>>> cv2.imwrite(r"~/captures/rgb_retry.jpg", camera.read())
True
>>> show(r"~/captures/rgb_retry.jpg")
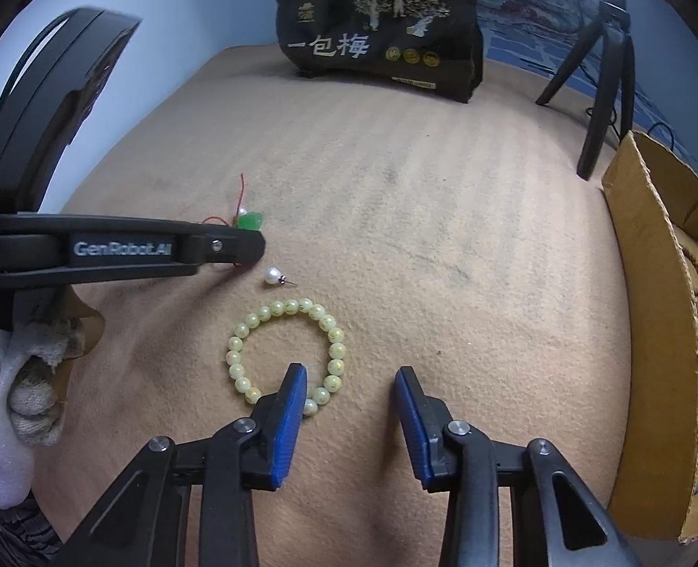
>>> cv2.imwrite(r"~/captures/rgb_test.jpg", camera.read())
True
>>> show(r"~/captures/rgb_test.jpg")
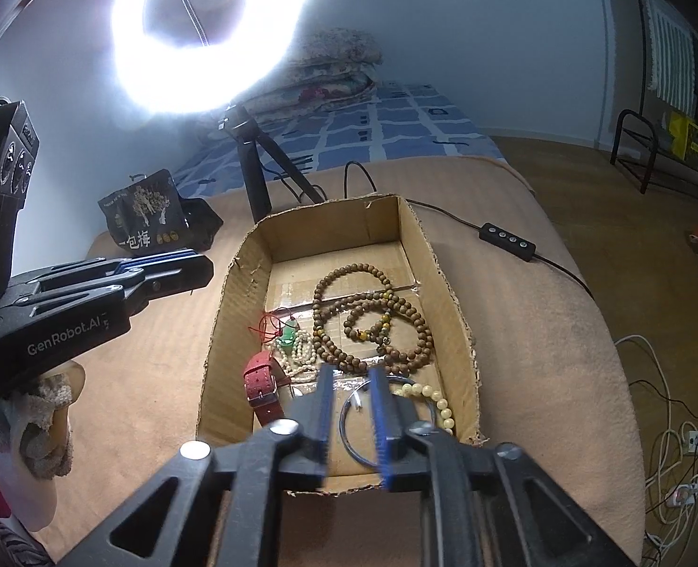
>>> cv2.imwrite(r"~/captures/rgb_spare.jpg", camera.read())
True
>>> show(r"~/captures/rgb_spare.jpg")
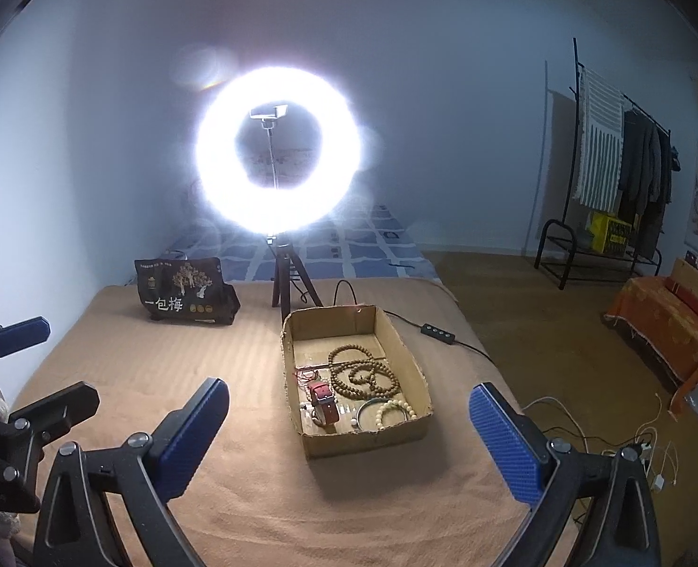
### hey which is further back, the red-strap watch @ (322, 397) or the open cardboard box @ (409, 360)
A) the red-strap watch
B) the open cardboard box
B

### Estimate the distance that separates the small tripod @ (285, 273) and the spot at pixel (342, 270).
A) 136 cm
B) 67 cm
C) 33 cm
C

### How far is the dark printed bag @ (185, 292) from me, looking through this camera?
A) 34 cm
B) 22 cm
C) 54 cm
C

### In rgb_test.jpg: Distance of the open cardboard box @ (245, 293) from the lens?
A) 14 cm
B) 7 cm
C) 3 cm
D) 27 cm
D

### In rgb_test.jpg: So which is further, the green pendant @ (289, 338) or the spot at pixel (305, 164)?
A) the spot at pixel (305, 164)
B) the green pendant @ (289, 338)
A

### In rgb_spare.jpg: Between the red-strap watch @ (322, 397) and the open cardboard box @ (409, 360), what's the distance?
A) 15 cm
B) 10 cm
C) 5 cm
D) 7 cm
A

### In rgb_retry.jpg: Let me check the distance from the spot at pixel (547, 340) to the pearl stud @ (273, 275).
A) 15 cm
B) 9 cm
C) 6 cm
A

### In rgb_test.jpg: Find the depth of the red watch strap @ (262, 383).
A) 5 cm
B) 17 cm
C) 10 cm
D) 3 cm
B

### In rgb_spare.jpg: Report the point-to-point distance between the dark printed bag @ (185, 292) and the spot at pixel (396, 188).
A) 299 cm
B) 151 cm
B

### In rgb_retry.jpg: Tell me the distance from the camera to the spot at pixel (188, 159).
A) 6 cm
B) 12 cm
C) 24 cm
C

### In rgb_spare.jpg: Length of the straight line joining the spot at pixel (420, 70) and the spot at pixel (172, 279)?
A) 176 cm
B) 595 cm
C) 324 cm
A

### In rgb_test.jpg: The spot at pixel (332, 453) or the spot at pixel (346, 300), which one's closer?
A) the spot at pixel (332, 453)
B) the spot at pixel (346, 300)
A

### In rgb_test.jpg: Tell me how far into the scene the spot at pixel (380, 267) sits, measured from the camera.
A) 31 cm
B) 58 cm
A

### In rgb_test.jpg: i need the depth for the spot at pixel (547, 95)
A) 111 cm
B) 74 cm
A

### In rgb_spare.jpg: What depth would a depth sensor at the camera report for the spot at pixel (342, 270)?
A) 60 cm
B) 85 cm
B

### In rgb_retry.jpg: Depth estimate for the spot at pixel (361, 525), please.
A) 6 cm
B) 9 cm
B

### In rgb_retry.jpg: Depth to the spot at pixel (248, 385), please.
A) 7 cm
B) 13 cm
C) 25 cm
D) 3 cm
B

